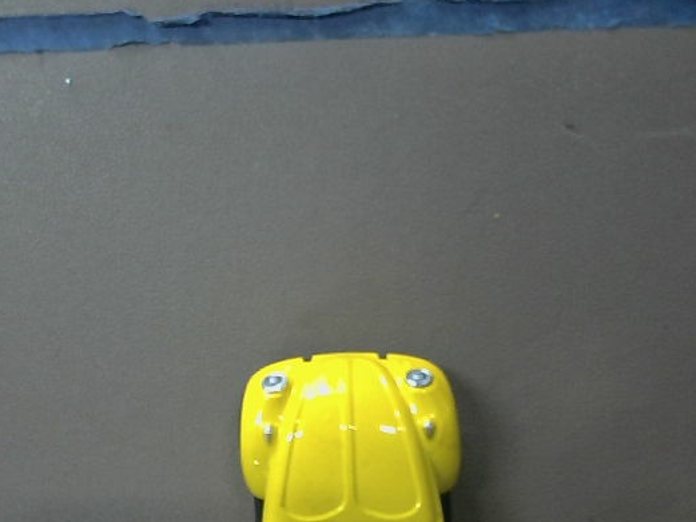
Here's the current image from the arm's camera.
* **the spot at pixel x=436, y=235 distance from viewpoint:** 149 millimeters
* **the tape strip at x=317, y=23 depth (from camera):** 151 millimeters
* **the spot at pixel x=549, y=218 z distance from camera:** 148 millimeters
